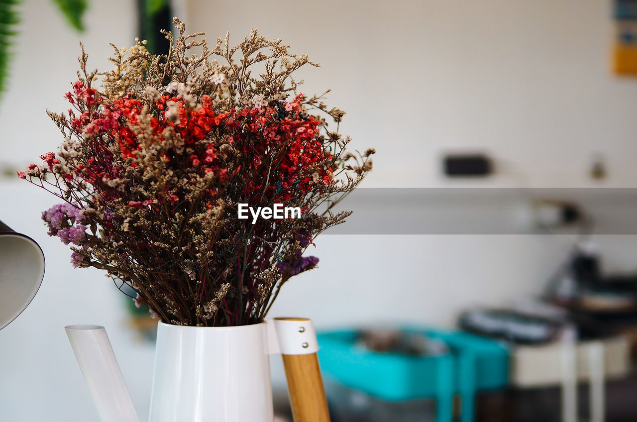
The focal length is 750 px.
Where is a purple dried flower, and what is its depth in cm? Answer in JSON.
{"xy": [65, 223], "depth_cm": 68.8}
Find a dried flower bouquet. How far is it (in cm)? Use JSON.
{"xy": [196, 174], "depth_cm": 64.1}
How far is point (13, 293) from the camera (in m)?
0.80
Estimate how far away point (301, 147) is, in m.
0.69
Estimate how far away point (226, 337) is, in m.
0.68
